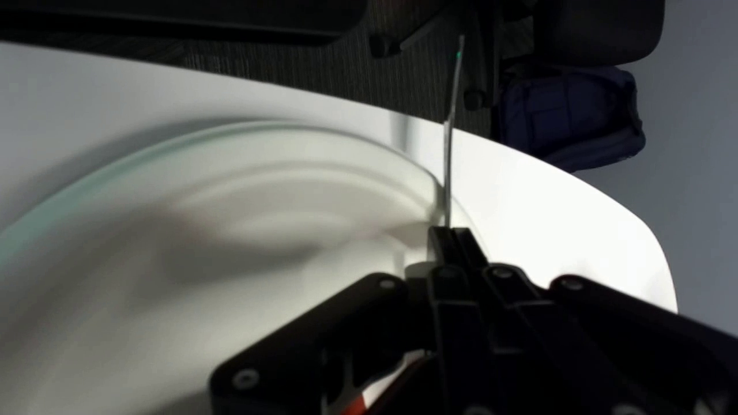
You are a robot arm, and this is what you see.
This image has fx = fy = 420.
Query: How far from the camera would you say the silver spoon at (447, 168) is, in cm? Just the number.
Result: 20.1
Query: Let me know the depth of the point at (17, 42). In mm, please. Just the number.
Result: 111
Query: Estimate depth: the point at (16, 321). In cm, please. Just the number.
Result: 11.5
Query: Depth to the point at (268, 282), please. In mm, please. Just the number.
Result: 163
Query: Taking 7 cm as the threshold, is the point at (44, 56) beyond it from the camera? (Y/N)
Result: Y
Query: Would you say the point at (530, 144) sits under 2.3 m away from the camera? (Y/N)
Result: Y
